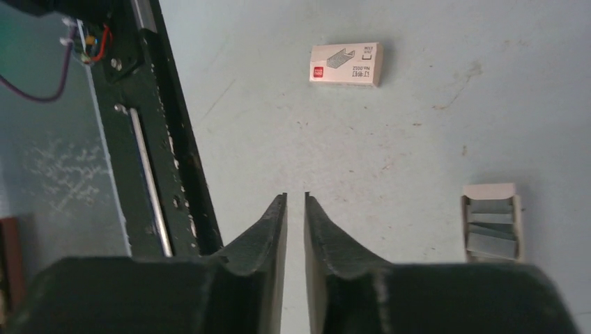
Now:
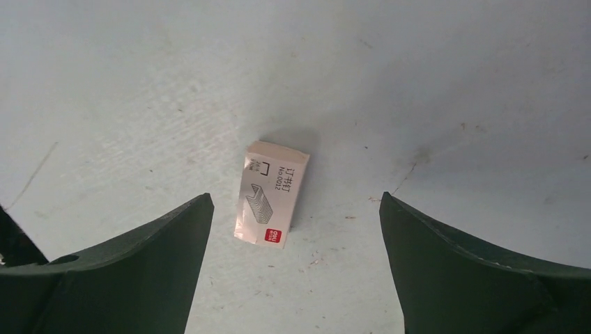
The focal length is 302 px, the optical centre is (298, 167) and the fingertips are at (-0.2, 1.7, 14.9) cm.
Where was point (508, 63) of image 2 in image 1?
out of view
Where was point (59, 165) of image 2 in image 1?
[231, 95]
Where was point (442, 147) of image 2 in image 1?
[492, 61]
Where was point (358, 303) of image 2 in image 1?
[421, 213]
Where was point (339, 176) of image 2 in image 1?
[409, 89]
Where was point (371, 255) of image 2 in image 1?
[433, 160]
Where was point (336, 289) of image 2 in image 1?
[403, 196]
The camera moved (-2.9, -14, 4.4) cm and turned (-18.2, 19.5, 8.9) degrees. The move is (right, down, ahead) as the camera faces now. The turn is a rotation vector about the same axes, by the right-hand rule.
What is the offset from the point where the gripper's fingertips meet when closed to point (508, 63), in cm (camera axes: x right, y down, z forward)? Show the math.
Match in image 1: out of view, so can't triangulate
Estimated depth ≈ 13.4 cm
Right of the camera ≈ 9.5 cm
Down from the camera ≈ -4.7 cm
Offset = (right, down, depth) - fingertips = (9.5, -4.7, 13.4) - (-0.2, 1.7, 14.9) = (9.7, -6.4, -1.5) cm
Between the fingers? no
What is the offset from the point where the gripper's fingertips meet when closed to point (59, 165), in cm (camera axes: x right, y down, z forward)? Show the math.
Match in image 1: (231, 95)
Lens distortion: small
With the camera's turn undone = (231, 95) rotated by (18.2, -19.5, -8.9) degrees = (64, -18)
Disparity in y = -18 - 165 = -183 px
Pixels from centre = -18 - 167 = -185 px
Depth = (focal length × move down - pixels from centre × move ahead) / disparity = (302 × (-14) - (-185) × 4.4) / (-183) = (-4228 - (-814)) / (-183) = -3414 / (-183) = 18.7 cm
Right of the camera ≈ -15.0 cm
Down from the camera ≈ -0.1 cm
Offset = (right, down, depth) - fingertips = (-15.0, -0.1, 18.7) - (-0.2, 1.7, 14.9) = (-14.8, -1.8, 3.8) cm
Between the fingers? no
